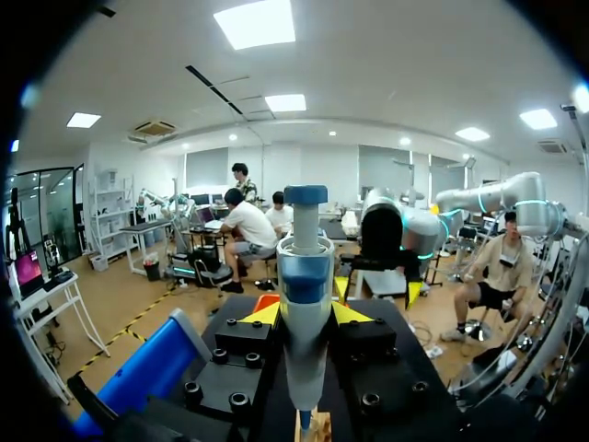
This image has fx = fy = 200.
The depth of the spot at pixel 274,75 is 1.81 meters.
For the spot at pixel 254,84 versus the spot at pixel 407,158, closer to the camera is the spot at pixel 254,84.
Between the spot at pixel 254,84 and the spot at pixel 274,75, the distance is 0.33 meters.
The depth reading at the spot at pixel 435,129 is 2.96 meters.
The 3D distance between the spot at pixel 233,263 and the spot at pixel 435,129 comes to 4.46 meters.
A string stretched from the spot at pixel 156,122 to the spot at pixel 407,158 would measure 6.38 meters.
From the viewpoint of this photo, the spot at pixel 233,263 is 2.36 meters away.
